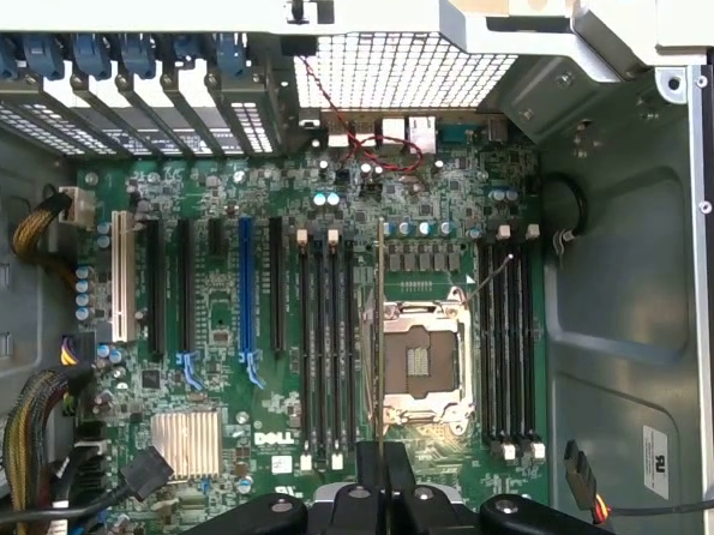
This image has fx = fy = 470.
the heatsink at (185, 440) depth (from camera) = 31.2 centimetres
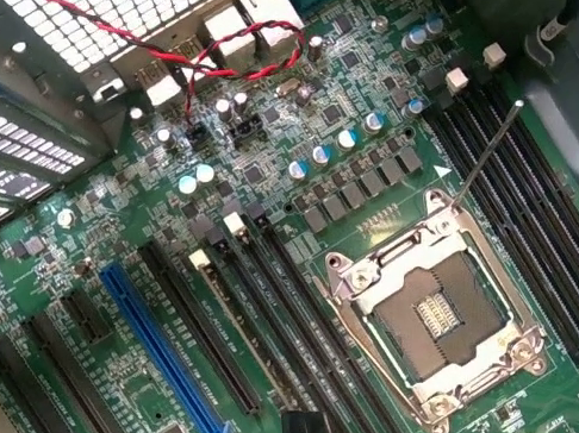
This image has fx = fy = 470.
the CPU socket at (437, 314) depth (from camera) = 22.2 centimetres
